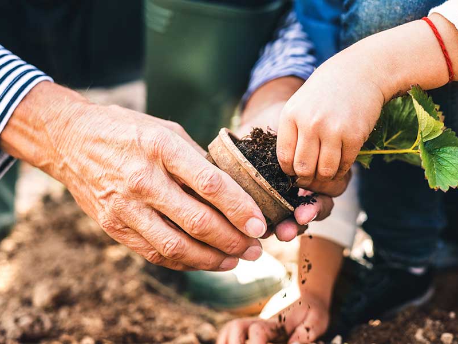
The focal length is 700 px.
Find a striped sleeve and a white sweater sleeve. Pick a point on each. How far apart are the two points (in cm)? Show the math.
Striped sleeve: at (283, 56), depth ≈ 68.5 cm
White sweater sleeve: at (340, 217), depth ≈ 69.1 cm
Offset in the image plane ≈ 16.8 cm
Depth offset = 69.1 − 68.5 = 0.6 cm
Straight-line distance = √(offset in the image plane² + depth offset²) = √(16.8² + 0.6²) = 16.8 cm
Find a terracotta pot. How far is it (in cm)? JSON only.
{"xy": [248, 176], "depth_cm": 51.9}
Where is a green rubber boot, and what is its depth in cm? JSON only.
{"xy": [239, 285], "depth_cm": 74.3}
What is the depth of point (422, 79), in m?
0.514
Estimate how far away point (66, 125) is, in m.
0.565
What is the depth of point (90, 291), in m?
0.763
